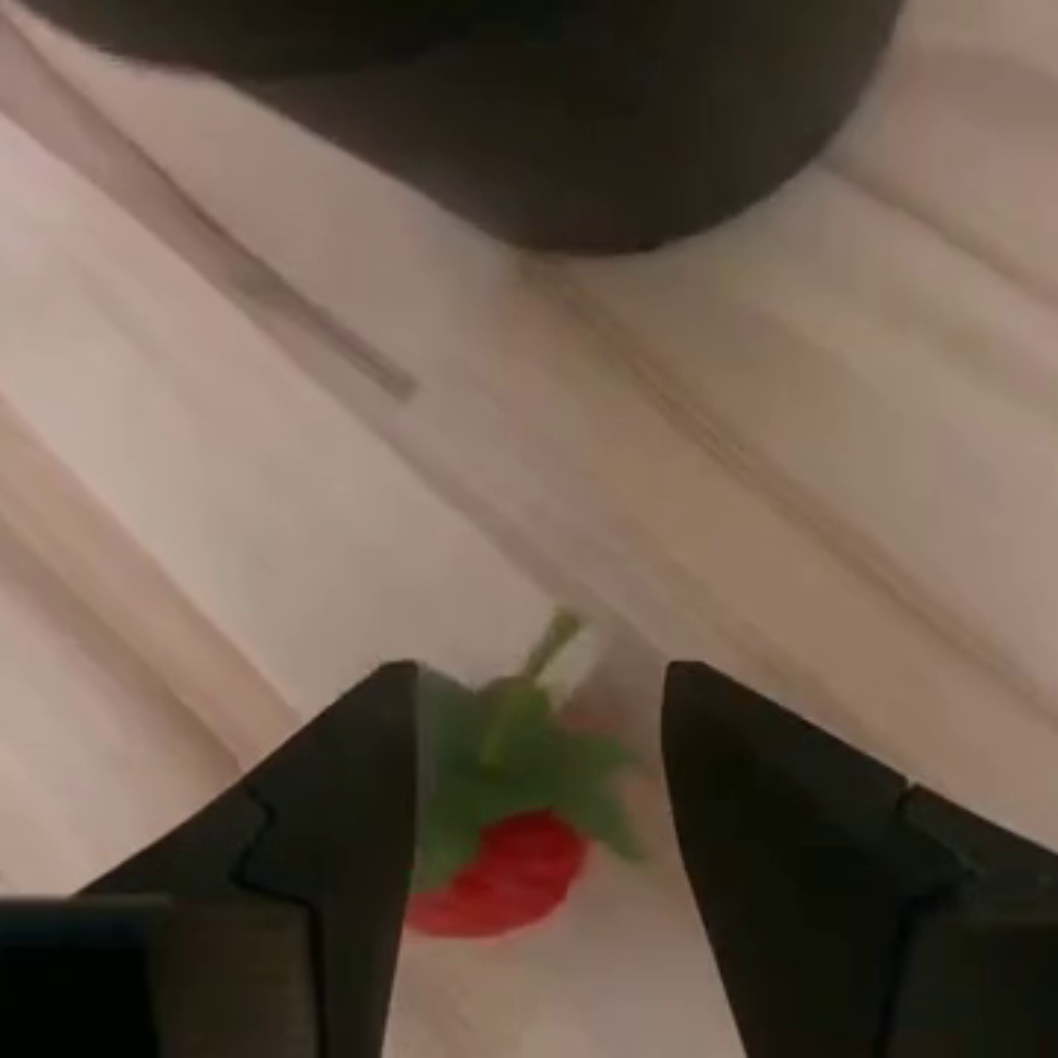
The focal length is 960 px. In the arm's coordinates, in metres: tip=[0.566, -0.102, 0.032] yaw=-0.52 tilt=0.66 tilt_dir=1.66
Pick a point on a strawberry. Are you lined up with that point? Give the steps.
Strawberry: pixel (521, 806)
Where the gripper would land if it went straight down: (627, 698)
Gap right in the image ≈ -0.014 m
Gap up in the image ≈ -0.015 m
Image right, in the arm's axes = (cos(yaw), sin(yaw)) = (cos(-0.52), sin(-0.52)) = (0.868, -0.497)
Image up, in the arm's axes = (-sin(yaw), cos(yaw)) = (0.497, 0.868)
Move = gap right * image right + gap up * image up = -0.014 * (0.868, -0.497) + (-0.015) * (0.497, 0.868) = (-0.020, -0.006) m
New position = tip + move = (0.566, -0.102) + (-0.020, -0.006) = (0.546, -0.108) m
Length of the move = sqrt((-0.020)^2 + (-0.006)^2) = 0.021 m
Lined up (within 0.02 m)? 0.021 >= 0.02, so no
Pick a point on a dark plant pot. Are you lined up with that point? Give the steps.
Dark plant pot: pixel (595, 119)
Where the gripper would land if it went straight down: (627, 698)
Gap right in the image ≈ 0.011 m (as if seen from straight overhead; perspective puts the point's pixel left of the landing spot)
Gap up in the image ≈ 0.058 m
Image right, in the arm's axes = (cos(yaw), sin(yaw)) = (cos(-0.52), sin(-0.52)) = (0.868, -0.497)
Image up, in the arm's axes = (-sin(yaw), cos(yaw)) = (0.497, 0.868)
Move = gap right * image right + gap up * image up = 0.011 * (0.868, -0.497) + 0.058 * (0.497, 0.868) = (0.038, 0.045) m
New position = tip + move = (0.566, -0.102) + (0.038, 0.045) = (0.604, -0.057) m
Length of the move = sqrt(0.038^2 + 0.045^2) = 0.059 m
Lined up (within 0.02 m)? 0.059 >= 0.02, so no
